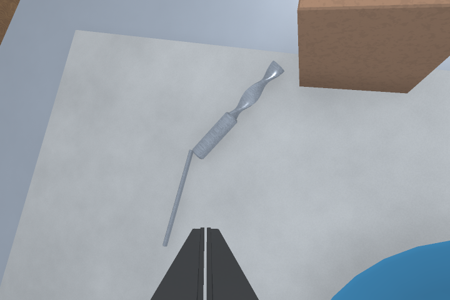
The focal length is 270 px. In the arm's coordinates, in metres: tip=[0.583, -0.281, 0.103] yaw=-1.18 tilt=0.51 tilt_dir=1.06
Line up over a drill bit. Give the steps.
Drill bit: at (233, 115)
Going straight down, the gripper lands at: (250, 212)
Gap right in the image: about -0.011 m
Gap up in the image: about 0.075 m
Image right, in the arm's axes = (cos(yaw), sin(yaw)) = (cos(-1.18), sin(-1.18)) = (0.381, -0.925)
Image up, in the arm's axes = (-sin(yaw), cos(yaw)) = (0.925, 0.381)
Move = gap right * image right + gap up * image up = -0.011 * (0.381, -0.925) + 0.075 * (0.925, 0.381) = (0.065, 0.039) m
New position = tip + move = (0.583, -0.281) + (0.065, 0.039) = (0.648, -0.242) m
Distance to move = sqrt(0.065^2 + 0.039^2) = 0.076 m
Lined up already (within 0.02 m)? 0.076 >= 0.02, so no
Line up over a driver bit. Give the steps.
Driver bit: at (177, 198)
Going straight down, the gripper lands at: (250, 212)
Gap right in the image: about -0.061 m
Gap up in the image: about 0.009 m
Image right, in the arm's axes = (cos(yaw), sin(yaw)) = (cos(-1.18), sin(-1.18)) = (0.381, -0.925)
Image up, in the arm's axes = (-sin(yaw), cos(yaw)) = (0.925, 0.381)
Move = gap right * image right + gap up * image up = -0.061 * (0.381, -0.925) + 0.009 * (0.925, 0.381) = (-0.015, 0.060) m
New position = tip + move = (0.583, -0.281) + (-0.015, 0.060) = (0.568, -0.221) m
Distance to move = sqrt((-0.015)^2 + 0.060^2) = 0.062 m
Lined up already (within 0.02 m)? 0.062 >= 0.02, so no
